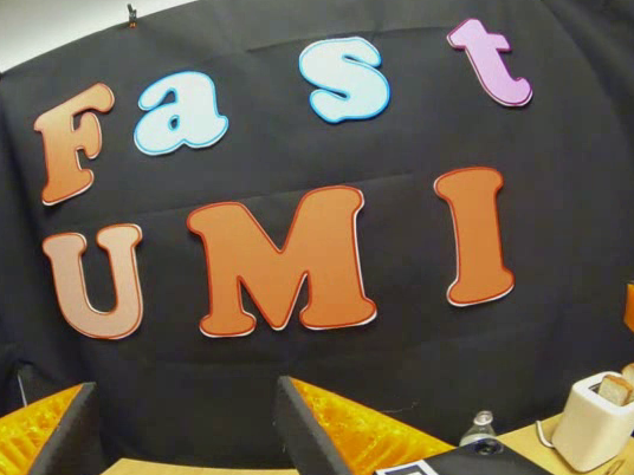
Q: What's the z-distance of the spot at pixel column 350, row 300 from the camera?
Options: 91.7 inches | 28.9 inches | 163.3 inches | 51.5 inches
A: 28.9 inches
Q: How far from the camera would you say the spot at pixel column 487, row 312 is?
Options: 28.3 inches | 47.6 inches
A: 28.3 inches
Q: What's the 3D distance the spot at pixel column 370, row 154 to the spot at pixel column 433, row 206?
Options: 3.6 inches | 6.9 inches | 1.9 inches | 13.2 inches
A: 6.9 inches
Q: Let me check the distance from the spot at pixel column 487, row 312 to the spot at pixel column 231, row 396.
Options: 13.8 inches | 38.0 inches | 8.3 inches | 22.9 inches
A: 22.9 inches
